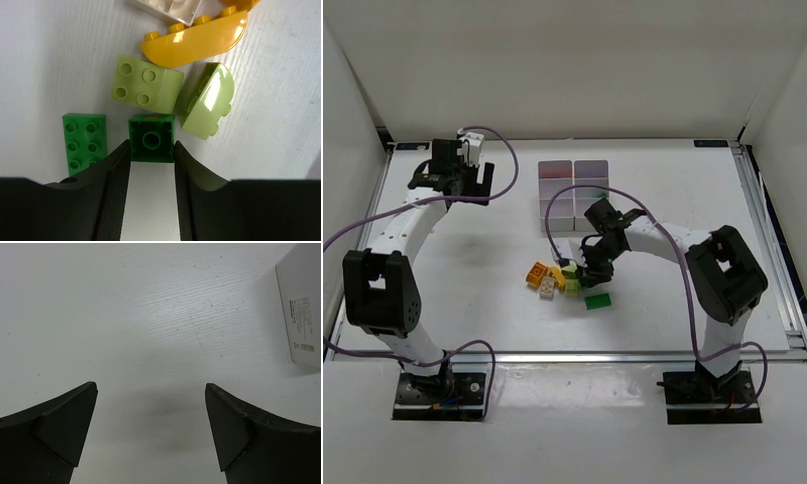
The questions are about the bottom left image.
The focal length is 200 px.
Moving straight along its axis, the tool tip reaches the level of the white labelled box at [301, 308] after 0.115 m.
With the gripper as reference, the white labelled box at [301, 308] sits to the right.
